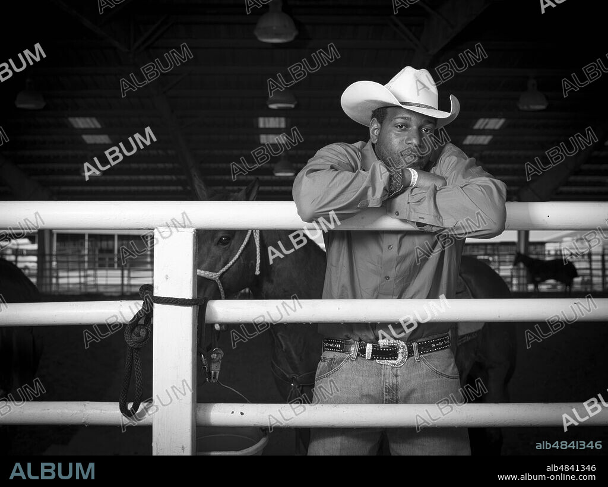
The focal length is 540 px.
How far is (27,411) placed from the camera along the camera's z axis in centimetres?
157

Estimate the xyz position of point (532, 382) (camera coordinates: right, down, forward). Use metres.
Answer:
(2.61, 1.58, 6.16)

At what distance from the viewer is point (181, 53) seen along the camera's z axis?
9.88 meters

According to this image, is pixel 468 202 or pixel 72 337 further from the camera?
pixel 72 337

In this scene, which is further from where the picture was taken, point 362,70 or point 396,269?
point 362,70

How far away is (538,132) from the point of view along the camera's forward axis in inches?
569

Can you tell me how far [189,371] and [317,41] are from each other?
8.92 metres

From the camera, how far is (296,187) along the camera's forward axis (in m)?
1.69

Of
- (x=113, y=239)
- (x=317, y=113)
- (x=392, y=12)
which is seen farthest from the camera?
(x=113, y=239)

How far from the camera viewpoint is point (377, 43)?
9.59 metres

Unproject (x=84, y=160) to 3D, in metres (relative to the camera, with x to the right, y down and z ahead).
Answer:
(-6.49, -2.45, 16.02)

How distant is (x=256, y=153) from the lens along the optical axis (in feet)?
49.1

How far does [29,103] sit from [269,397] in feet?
26.2

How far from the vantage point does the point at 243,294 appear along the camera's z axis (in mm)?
6168

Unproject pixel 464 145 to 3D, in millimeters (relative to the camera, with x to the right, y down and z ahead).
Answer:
(4556, -2787, 15352)

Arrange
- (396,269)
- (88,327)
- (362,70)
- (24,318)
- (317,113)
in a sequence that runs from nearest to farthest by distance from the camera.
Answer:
(24,318) < (396,269) < (88,327) < (362,70) < (317,113)

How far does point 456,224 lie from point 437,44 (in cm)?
790

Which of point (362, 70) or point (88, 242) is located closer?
point (362, 70)

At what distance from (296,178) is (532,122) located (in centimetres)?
1368

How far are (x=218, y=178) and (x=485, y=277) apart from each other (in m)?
13.4

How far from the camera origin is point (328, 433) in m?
1.79

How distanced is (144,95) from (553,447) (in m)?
10.6

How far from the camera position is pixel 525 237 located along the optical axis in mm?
19266
